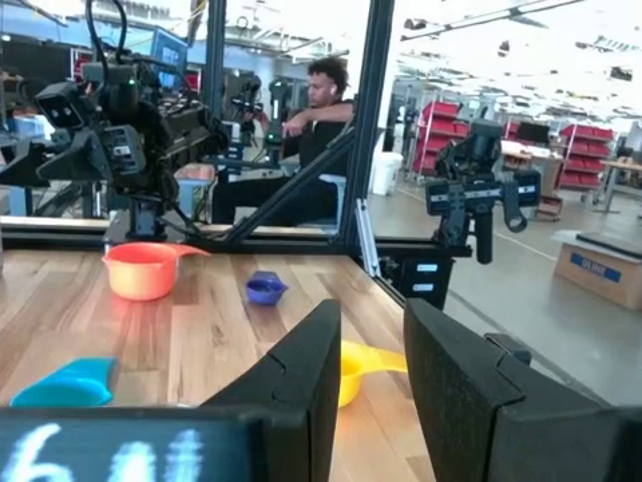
[request] Quick one: point (368, 458) nearer the lens than point (463, 109)?
[reply] yes
[request] Quick one: point (460, 68) nearer the lens than point (570, 281)?
[reply] no
[request] Quick one: point (514, 115) nearer the lens than point (537, 291)?
[reply] no
[request] Judge whether point (292, 31) lies more than 9 ft away from the camera.
[reply] yes
[request] Say how far point (570, 281) is from point (460, 68). Report lengths in feet. Round it. Leave out the unit.
[reply] 9
